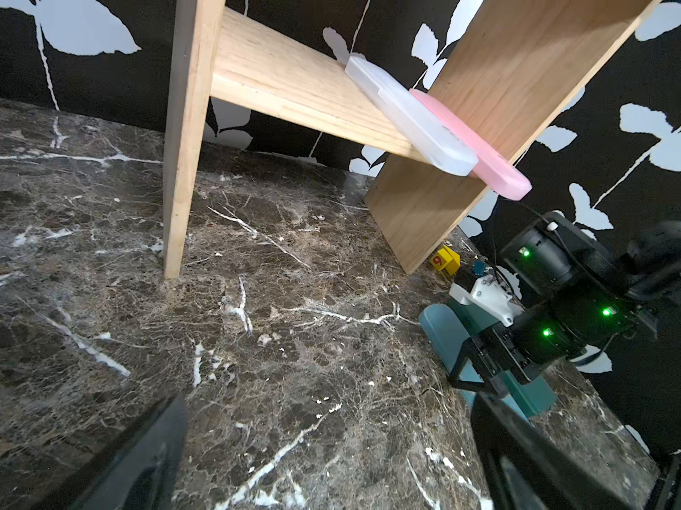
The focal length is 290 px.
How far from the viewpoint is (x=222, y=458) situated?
0.237m

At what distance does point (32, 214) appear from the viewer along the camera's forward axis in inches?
11.27

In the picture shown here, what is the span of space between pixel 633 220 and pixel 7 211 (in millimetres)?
980

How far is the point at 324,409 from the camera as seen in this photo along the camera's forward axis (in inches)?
11.85

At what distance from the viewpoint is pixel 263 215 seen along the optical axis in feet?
1.473

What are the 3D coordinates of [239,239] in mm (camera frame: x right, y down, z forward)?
(-140, -20, 394)

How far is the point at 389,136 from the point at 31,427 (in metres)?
0.356

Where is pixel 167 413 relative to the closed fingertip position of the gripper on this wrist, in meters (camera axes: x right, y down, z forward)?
(-0.047, -0.006, -0.015)

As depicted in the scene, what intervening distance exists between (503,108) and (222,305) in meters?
0.436

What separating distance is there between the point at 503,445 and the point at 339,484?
9.28 inches

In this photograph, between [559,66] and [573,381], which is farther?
[573,381]

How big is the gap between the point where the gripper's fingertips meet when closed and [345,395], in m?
0.246

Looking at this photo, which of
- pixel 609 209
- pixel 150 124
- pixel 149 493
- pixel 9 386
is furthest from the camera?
pixel 609 209

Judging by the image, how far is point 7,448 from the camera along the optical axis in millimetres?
187

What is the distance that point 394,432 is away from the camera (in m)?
0.322

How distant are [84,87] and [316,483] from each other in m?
0.575

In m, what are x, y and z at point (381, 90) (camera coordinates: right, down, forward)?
(0.046, -0.177, 0.326)

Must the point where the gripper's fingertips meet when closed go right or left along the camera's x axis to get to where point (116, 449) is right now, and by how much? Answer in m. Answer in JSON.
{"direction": "left", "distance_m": 0.048}

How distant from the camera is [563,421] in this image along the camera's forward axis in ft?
1.534

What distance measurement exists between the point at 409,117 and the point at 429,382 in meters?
0.312

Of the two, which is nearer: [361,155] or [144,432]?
[144,432]

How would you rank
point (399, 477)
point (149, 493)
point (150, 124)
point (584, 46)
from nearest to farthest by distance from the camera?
1. point (149, 493)
2. point (399, 477)
3. point (584, 46)
4. point (150, 124)

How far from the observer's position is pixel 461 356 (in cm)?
36.3

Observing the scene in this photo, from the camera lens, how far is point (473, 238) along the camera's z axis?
84.8 centimetres

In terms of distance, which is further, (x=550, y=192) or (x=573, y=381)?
(x=550, y=192)

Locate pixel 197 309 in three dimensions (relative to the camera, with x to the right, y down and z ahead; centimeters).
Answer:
(-15.4, 5.5, 30.5)

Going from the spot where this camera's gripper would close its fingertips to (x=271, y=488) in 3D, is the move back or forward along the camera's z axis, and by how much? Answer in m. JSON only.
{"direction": "forward", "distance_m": 0.143}
